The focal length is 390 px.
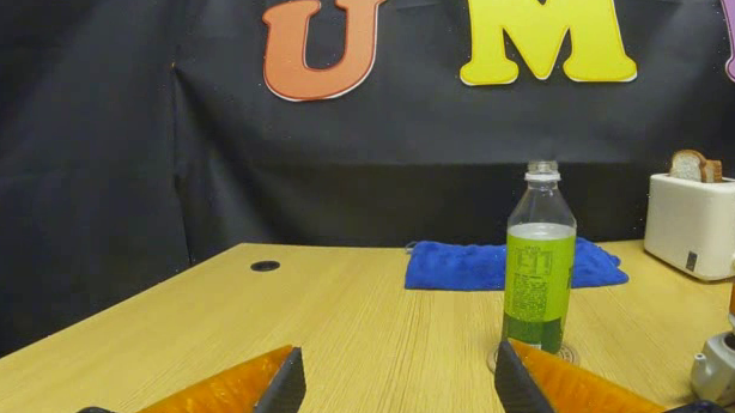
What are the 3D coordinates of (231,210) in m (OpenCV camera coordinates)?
(-0.308, 0.011, 0.819)

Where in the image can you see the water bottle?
(538, 261)

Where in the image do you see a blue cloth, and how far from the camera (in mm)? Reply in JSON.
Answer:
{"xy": [469, 266], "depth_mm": 553}

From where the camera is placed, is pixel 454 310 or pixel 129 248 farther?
pixel 129 248

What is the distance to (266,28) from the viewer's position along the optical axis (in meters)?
0.746

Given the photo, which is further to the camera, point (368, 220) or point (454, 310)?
point (368, 220)

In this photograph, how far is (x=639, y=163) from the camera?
1.745 feet

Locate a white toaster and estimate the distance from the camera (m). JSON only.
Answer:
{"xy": [702, 224], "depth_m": 0.361}

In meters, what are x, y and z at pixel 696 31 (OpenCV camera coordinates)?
(0.616, -0.373, 0.435)

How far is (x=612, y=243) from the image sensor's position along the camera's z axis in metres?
0.585

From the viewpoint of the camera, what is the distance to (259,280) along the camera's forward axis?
558 millimetres

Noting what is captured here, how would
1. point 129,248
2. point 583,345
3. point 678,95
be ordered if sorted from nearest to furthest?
1. point 583,345
2. point 678,95
3. point 129,248

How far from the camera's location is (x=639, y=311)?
34.2 centimetres

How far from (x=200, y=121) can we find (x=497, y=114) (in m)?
0.649

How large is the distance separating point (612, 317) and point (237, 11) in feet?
3.251

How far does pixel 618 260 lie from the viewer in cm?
49.6

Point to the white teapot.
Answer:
[726, 370]

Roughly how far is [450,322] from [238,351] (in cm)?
23.2

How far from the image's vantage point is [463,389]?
0.273m

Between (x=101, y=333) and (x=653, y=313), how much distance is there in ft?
2.161

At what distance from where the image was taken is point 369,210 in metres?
0.714
